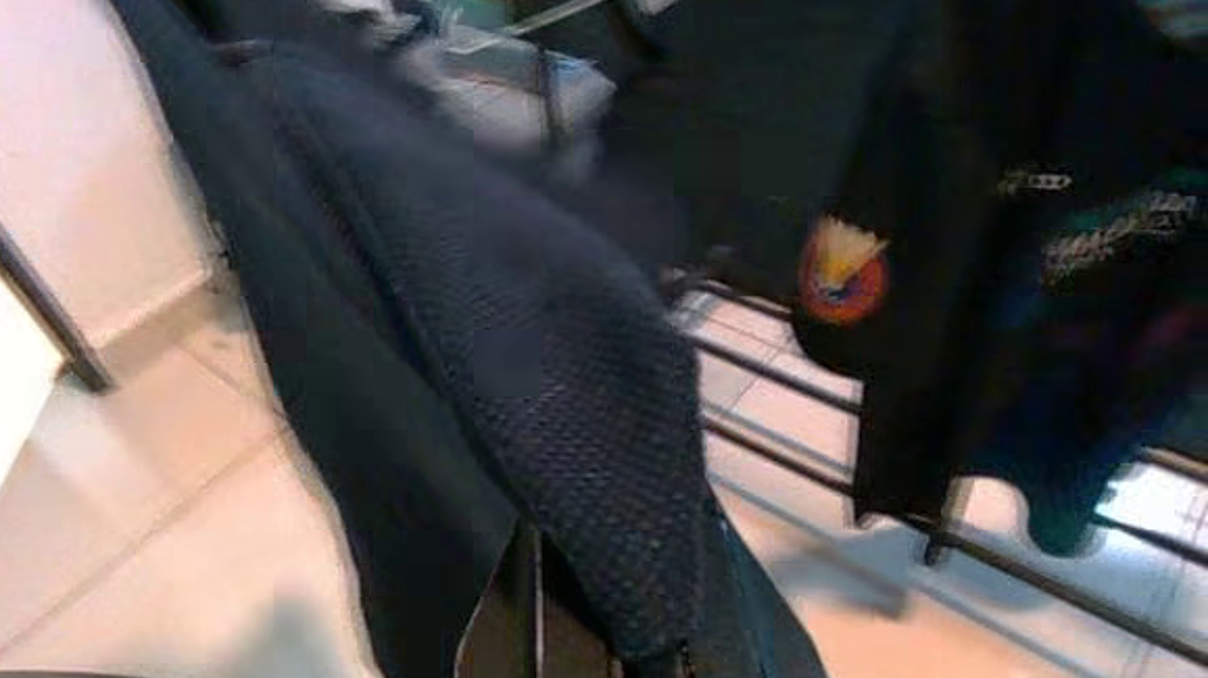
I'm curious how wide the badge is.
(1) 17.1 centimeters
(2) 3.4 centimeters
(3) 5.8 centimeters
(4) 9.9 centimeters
(3) 5.8 centimeters
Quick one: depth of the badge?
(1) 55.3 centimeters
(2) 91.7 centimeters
(1) 55.3 centimeters
